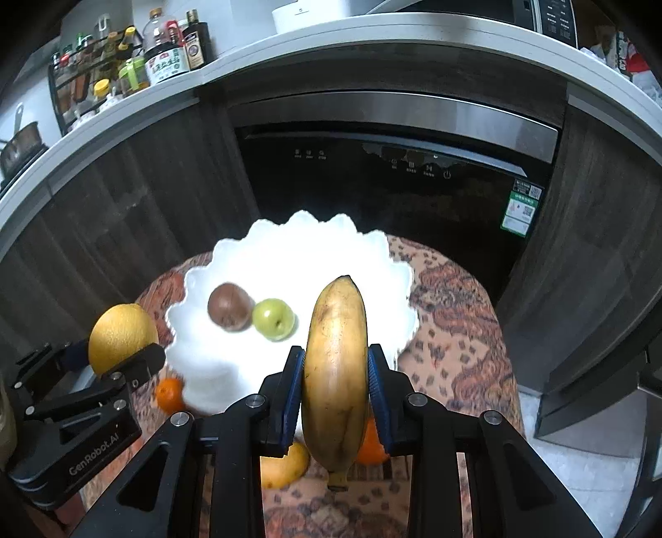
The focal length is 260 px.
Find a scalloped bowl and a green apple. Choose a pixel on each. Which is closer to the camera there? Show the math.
Scalloped bowl: at (288, 262), depth ≈ 35.6 cm
Green apple: at (274, 318), depth ≈ 27.3 cm
Comparison: 27.3 < 35.6
Answer: green apple
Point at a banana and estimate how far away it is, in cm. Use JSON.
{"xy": [334, 398], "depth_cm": 9.4}
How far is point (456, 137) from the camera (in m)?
0.27
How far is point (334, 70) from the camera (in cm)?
27.9
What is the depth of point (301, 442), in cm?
21.6
